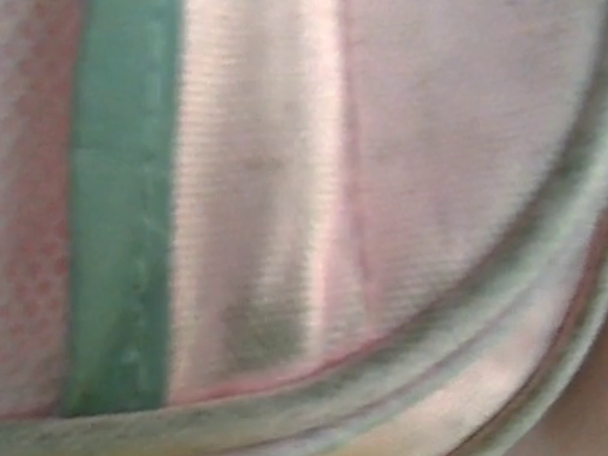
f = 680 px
Depth estimate for the spot at pixel [280, 263], please.
(a) 3.0 inches
(b) 5.7 inches

(a)

Length of the straight line joining the spot at pixel [280, 263] and the spot at pixel [204, 424]?

0.8 inches

Is it more than 7 inches from the camera to the spot at pixel [338, 251]?
(a) No
(b) Yes

(a)

